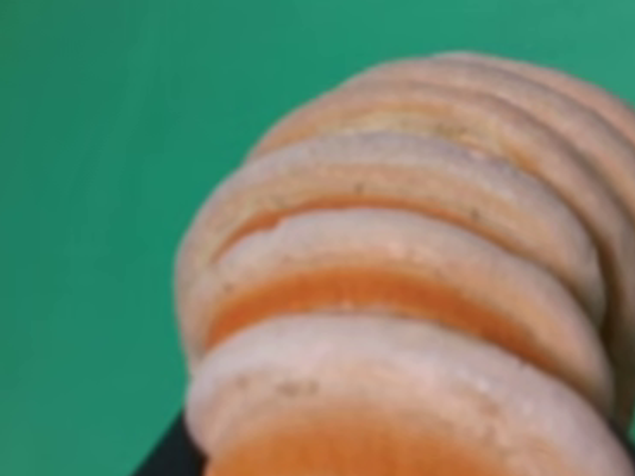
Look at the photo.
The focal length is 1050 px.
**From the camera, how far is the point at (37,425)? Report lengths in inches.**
15 inches

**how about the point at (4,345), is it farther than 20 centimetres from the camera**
yes

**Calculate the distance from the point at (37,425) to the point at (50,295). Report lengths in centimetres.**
6 centimetres

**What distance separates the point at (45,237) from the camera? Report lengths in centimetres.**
43 centimetres

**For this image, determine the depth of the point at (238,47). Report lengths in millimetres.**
473 millimetres

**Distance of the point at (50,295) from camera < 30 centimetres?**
no

